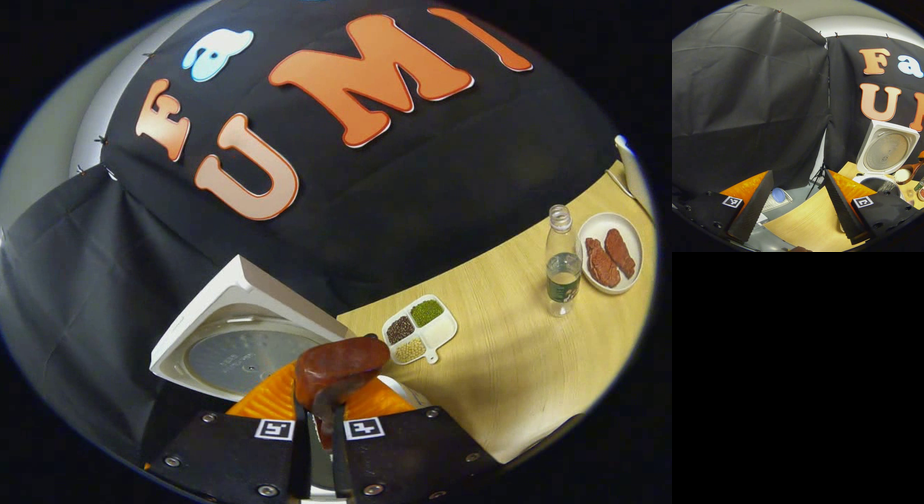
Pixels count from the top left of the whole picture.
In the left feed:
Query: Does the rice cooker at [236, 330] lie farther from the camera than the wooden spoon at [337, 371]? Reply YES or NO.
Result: YES
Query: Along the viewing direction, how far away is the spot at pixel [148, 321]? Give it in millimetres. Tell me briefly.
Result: The z-distance from the camera to the spot at pixel [148, 321] is 512 mm.
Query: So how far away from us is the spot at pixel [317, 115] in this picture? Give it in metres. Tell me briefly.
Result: In this image, the depth of the spot at pixel [317, 115] is roughly 0.429 m.
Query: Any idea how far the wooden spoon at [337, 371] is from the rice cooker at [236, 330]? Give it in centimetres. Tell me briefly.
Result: From the wooden spoon at [337, 371] to the rice cooker at [236, 330] it is 13.6 cm.
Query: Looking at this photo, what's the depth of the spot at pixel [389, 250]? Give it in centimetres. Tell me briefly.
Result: Looking through the camera, the spot at pixel [389, 250] is about 66.4 cm away.
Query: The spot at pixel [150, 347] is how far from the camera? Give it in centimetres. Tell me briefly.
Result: From the lens, the spot at pixel [150, 347] is about 46.6 cm away.
